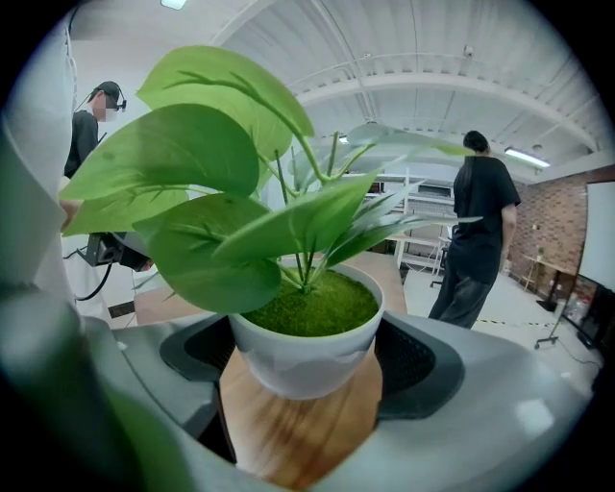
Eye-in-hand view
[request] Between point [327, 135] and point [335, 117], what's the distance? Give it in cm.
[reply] 74.2 centimetres
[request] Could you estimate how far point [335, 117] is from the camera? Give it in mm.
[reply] 2324 millimetres
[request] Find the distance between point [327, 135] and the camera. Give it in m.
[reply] 3.047 metres
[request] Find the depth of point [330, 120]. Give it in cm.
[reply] 243.9 centimetres
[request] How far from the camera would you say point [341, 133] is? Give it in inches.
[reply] 113.3 inches
